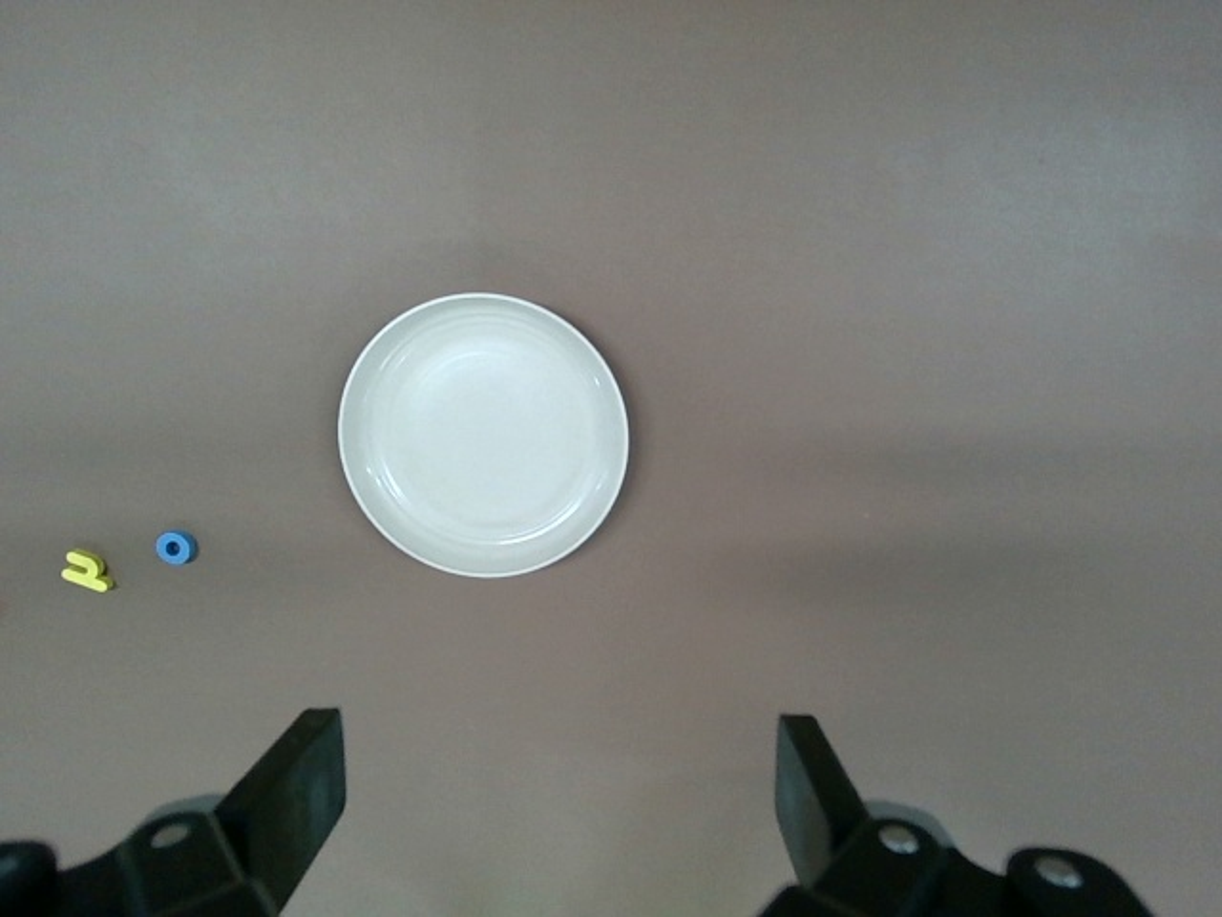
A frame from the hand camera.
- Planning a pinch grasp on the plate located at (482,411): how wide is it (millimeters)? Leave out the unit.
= 199
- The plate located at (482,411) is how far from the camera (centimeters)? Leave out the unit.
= 52.4
